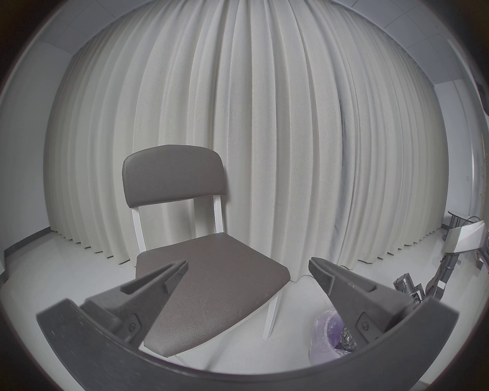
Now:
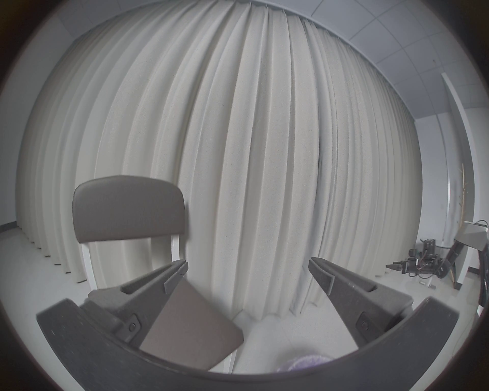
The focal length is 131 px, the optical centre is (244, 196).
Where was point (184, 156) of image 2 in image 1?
[216, 128]
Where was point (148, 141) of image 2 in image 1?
[181, 120]
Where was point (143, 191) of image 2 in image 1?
[188, 156]
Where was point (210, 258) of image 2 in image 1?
[247, 220]
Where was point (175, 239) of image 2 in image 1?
[217, 201]
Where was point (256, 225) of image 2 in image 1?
[289, 186]
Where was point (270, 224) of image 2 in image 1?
[302, 182]
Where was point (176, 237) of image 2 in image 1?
[218, 199]
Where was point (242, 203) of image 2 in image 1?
[274, 163]
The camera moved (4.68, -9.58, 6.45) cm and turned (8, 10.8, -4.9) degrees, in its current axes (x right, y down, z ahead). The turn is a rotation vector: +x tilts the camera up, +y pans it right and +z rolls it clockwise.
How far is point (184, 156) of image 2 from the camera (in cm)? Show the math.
Same point in image 1: (216, 128)
Lens distortion: too large to triangulate
Depth ≈ 57.2 cm
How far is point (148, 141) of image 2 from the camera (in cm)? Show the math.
Same point in image 1: (181, 120)
Lens distortion: too large to triangulate
Depth ≈ 52.3 cm
